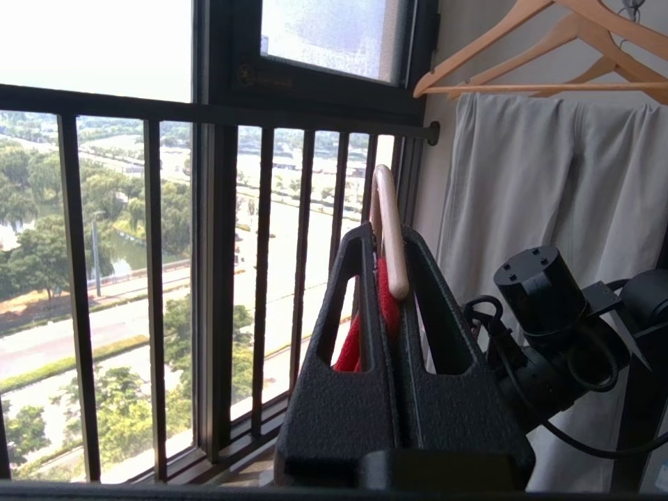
- Compute the depth of pixel [312, 250] in camera coordinates.
A: 121.3 centimeters
B: 66.5 centimeters
C: 221.4 centimeters
D: 36.4 centimeters
- A: 121.3 centimeters
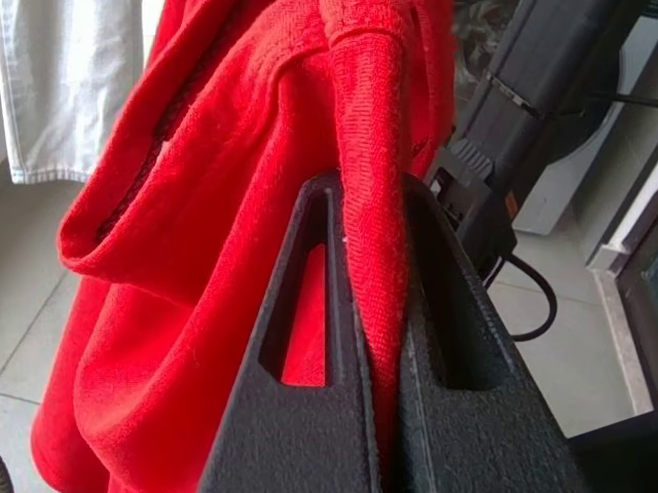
- Compute the depth of pixel [16, 86] in camera coordinates.
A: 57.1 centimeters
B: 132.0 centimeters
C: 86.8 centimeters
- C: 86.8 centimeters
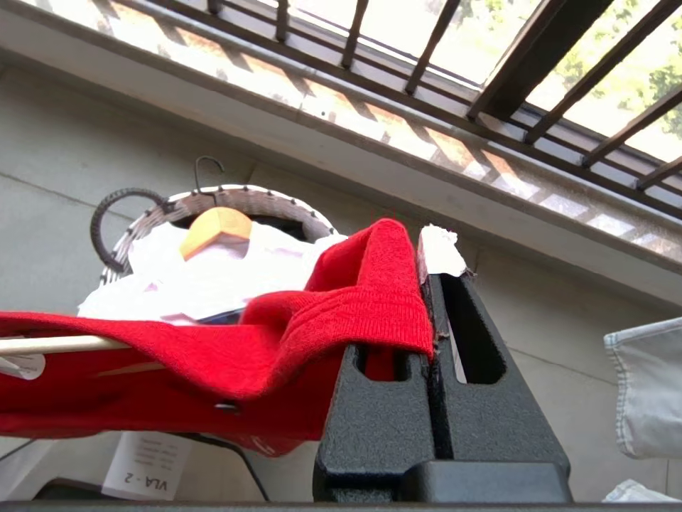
- Compute the depth of pixel [641, 244] in camera coordinates.
A: 91.2 centimeters
B: 145.3 centimeters
C: 231.4 centimeters
- A: 91.2 centimeters
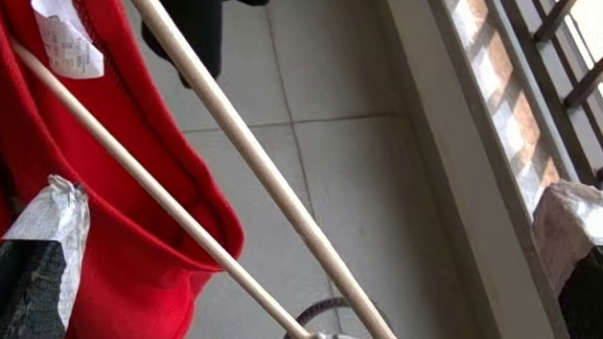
- Compute the depth of pixel [509, 167] in camera coordinates.
A: 97.9 centimeters
B: 159.4 centimeters
- A: 97.9 centimeters
